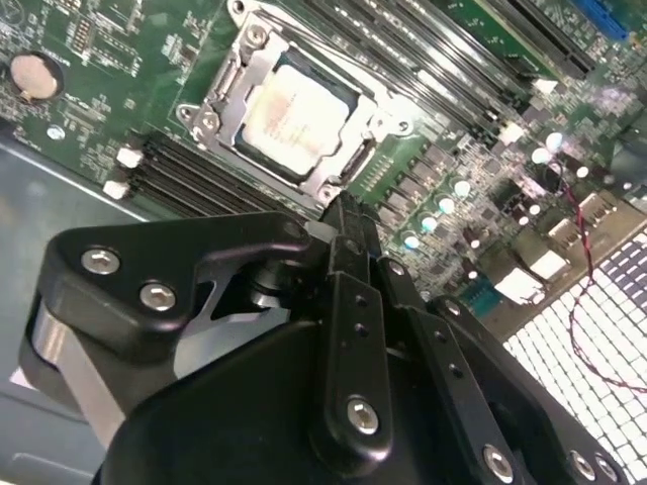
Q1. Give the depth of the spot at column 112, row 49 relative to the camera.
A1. 18.5 cm

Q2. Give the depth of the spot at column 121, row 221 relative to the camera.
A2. 21.7 cm

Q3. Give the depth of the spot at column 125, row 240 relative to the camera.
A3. 7.7 cm

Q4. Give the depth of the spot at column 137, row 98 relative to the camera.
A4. 19.6 cm

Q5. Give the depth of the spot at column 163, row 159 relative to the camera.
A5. 20.7 cm

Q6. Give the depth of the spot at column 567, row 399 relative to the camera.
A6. 18.2 cm

